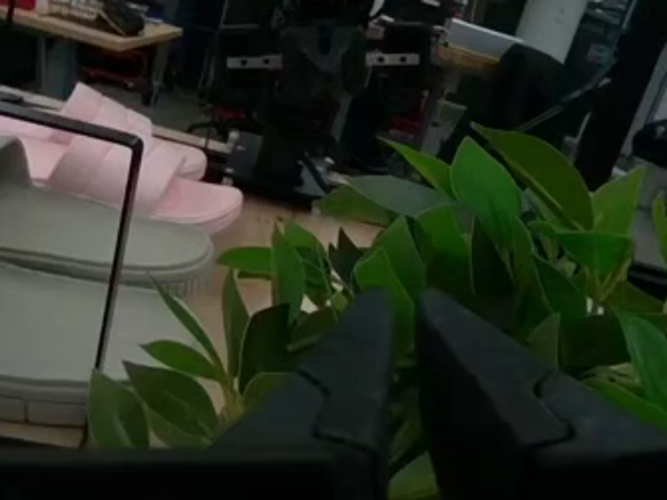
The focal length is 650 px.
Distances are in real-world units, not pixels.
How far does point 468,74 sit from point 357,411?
8.993 feet

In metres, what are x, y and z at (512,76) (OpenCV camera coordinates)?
(0.655, -0.632, 2.307)

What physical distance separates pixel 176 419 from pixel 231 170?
0.564m

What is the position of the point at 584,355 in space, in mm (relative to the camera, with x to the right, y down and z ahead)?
(55, 23, 140)

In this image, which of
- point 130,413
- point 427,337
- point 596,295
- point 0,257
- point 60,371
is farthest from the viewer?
point 0,257

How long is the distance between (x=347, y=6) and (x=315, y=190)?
0.244 metres

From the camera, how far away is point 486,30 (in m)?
2.566

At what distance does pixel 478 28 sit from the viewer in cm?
255.8

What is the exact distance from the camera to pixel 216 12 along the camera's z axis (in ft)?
15.777

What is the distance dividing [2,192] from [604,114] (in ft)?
2.074

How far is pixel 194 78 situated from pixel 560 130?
4.411 metres

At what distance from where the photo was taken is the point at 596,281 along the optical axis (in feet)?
0.489

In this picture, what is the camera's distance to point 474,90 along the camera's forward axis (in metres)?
2.720

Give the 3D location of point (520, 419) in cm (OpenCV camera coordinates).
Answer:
(1.9, 1.7, 6.5)

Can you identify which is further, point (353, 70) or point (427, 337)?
point (353, 70)

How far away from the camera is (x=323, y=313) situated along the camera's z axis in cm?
18.8

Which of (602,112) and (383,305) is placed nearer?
(383,305)

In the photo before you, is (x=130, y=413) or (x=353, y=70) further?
(x=353, y=70)

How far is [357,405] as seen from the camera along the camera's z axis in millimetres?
67

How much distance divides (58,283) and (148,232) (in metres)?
0.092

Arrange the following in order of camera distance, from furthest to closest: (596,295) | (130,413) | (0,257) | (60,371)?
(0,257), (60,371), (130,413), (596,295)

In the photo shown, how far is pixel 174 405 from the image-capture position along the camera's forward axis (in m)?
0.206

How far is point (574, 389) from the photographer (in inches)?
2.77
